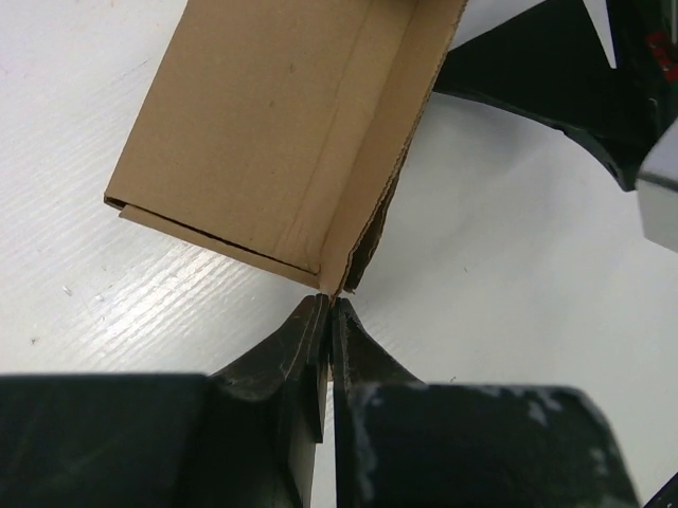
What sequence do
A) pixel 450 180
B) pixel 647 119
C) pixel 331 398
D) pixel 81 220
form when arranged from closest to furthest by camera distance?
pixel 331 398 → pixel 647 119 → pixel 81 220 → pixel 450 180

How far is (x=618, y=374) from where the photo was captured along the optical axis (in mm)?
252

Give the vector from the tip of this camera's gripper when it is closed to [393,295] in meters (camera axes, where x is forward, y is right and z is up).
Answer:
(0.082, 0.033, -0.007)

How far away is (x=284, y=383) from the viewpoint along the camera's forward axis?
7.2 cm

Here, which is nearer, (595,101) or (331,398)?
(331,398)

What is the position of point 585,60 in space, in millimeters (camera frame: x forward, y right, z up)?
(160, 95, 75)

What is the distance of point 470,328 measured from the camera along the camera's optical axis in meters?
0.238

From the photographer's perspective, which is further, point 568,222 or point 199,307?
point 568,222

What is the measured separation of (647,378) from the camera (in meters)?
0.255

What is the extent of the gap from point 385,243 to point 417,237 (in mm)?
19

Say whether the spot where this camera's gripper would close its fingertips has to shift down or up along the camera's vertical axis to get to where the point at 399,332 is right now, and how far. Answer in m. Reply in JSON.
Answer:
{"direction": "down", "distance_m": 0.028}

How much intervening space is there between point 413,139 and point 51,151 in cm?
18.8

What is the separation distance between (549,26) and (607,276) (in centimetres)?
15.5

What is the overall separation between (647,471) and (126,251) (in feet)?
1.089

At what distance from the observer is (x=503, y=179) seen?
9.56 inches

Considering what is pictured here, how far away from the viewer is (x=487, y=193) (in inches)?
9.49

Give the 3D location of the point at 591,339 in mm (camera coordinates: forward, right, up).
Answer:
(250, 152, -52)

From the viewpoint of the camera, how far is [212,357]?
21.5cm

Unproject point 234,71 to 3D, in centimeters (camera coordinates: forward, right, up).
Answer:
(16.4, -4.2, 7.2)

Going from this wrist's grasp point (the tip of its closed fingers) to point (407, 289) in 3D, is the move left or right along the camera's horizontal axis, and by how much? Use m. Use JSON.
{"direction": "right", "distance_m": 0.041}

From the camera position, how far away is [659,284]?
10.14 inches

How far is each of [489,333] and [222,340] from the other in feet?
0.490

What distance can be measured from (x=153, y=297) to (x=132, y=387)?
0.195m

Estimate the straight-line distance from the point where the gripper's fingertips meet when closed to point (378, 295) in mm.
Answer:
85

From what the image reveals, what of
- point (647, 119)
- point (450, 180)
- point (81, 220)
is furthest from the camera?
point (450, 180)

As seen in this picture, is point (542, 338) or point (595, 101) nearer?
point (595, 101)

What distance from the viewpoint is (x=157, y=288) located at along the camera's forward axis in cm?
21.2
